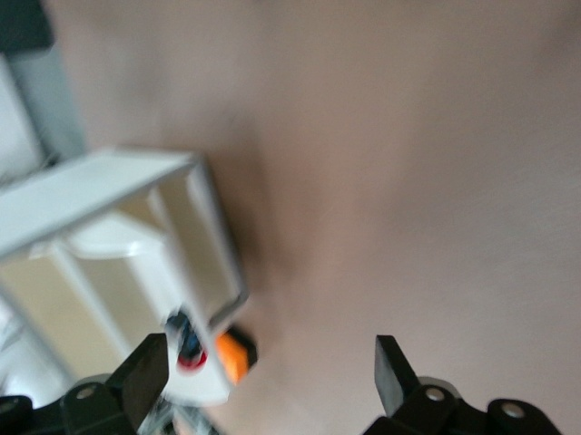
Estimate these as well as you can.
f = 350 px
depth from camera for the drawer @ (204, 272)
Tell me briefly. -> 599mm.
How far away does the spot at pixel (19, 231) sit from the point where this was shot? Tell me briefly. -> Somewhere near 412mm.
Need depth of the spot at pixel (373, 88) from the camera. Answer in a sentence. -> The depth is 299mm.
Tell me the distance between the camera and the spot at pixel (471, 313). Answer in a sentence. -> It's roughly 339mm from the lens.
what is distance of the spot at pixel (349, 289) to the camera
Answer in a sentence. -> It's 446mm away.
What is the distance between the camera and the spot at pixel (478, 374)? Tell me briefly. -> Around 370mm.
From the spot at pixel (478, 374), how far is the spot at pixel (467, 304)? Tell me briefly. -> Approximately 92mm.
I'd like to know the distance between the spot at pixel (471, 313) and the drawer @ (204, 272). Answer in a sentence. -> They're about 415mm apart.
